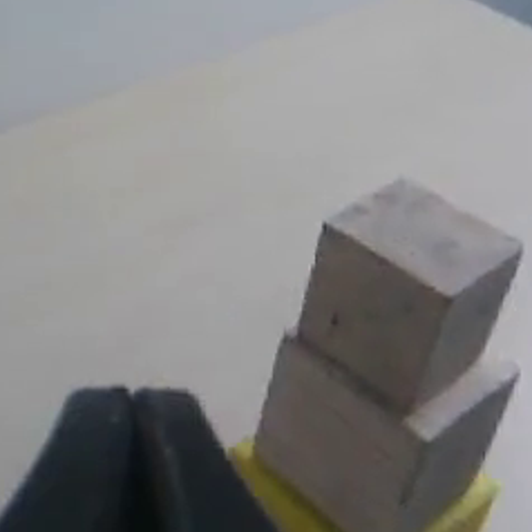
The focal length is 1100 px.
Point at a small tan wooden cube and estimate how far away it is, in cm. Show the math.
Pixel: (410, 282)
Edges: (356, 372), (449, 206)
Size in the image = sqrt((449 - 356)^2 + (372 - 206)^2) = 190 px
Real size: about 4.9 cm
Depth = focal length * real size / size in the image = 1100 * 4.9 / 190 = 28.4 cm
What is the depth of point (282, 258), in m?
0.664
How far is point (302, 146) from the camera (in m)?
0.773
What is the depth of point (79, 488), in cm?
9.3
